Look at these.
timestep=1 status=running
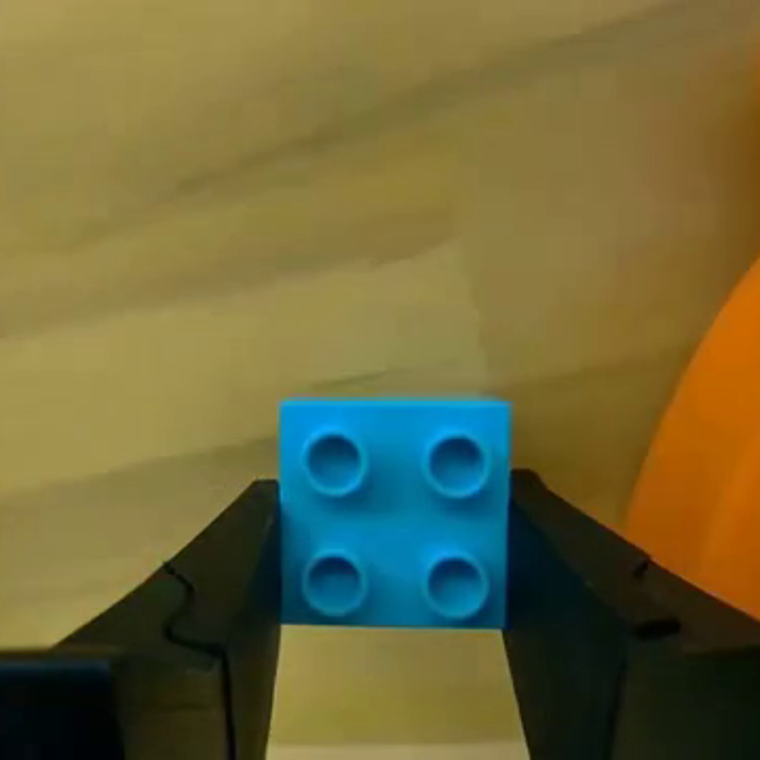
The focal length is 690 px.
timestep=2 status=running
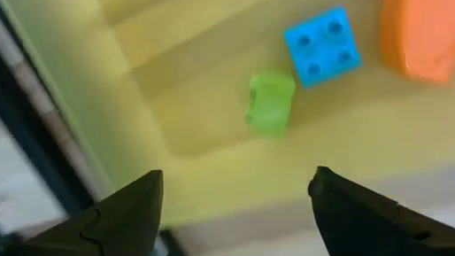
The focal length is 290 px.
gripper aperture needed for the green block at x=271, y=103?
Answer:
0.9 in
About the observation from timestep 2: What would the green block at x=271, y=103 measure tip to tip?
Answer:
1.4 in
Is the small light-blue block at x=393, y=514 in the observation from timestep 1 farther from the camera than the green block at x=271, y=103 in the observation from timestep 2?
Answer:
No
